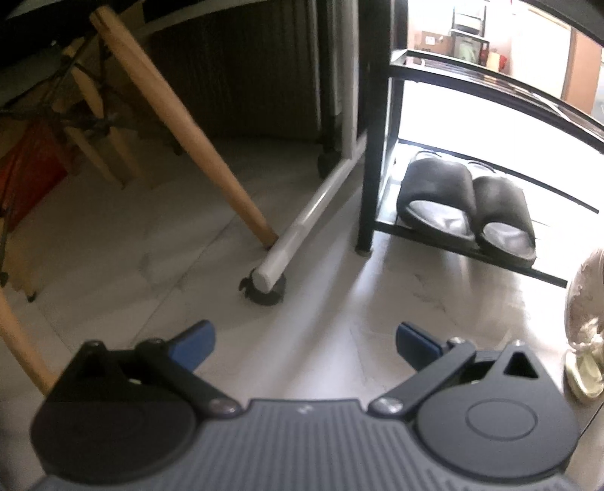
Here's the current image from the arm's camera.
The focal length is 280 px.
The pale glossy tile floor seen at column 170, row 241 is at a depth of 17.4in.
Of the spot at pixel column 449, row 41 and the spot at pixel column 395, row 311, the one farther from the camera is the spot at pixel column 449, row 41.
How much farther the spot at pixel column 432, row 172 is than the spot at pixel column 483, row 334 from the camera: 2.0in.
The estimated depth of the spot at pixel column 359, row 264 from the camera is 15.4in.
